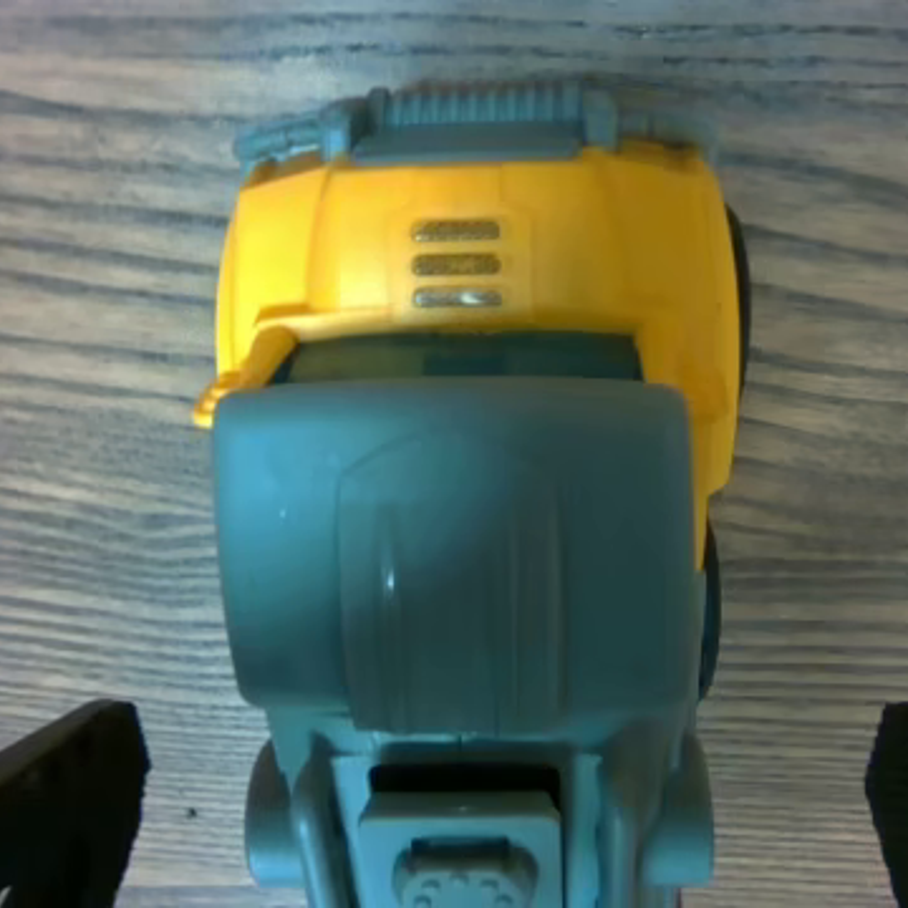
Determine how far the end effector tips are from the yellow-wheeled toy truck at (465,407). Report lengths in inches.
2.0 inches

